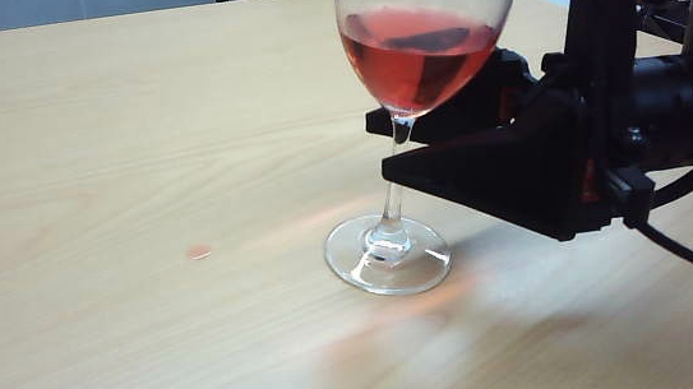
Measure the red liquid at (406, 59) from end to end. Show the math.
Physical size ≈ 5.3 cm
Endpoints: (349, 57), (482, 63)
Apparent size = √((482 − 349)² + (63 − 57)²) = 133 px
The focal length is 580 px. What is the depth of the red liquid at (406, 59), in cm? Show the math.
Depth = focal length × physical size ÷ apparent size = 580 × 5.3 ÷ 133 = 23.1 cm
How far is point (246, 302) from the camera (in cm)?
30.6
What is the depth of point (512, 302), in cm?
31.4
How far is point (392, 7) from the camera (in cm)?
21.2
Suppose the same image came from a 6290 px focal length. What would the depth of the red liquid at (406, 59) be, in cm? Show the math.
Depth = focal length × physical size ÷ apparent size = 6290 × 5.3 ÷ 133 = 250.7 cm
